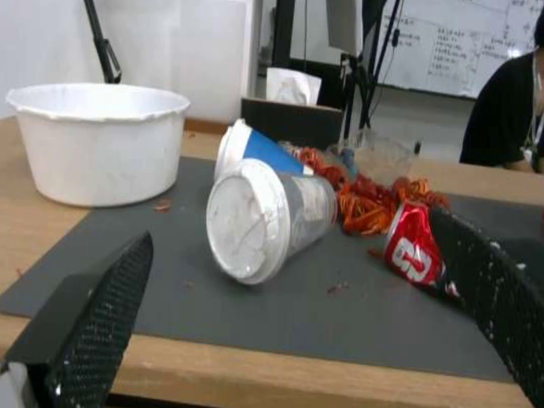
In three-dimensional space, how far apart are the lidded cup at (268,224) and the spot at pixel (345,63) (centimetres)? Answer: 222 cm
How far from the camera would you say the spot at pixel (345,63) is (centimetres)? Answer: 231 cm
What's the camera-distance offset of the lidded cup at (268,224) beyond the spot at pixel (508,282) (centimetres)? Answer: 20 cm
At what distance from the camera does the spot at pixel (532,62) appear (centimetres)? Answer: 168 cm
What is the Euclidean distance between the spot at pixel (177,309) and the spot at pixel (508,282) (centimetres)? Answer: 24 cm
How much extra distance from the camera does the spot at pixel (418,117) have compared with the spot at pixel (177,309) (centimetres)? Answer: 257 cm
Pick the farther one: the spot at pixel (537,151) or the spot at pixel (128,125). Answer: the spot at pixel (537,151)
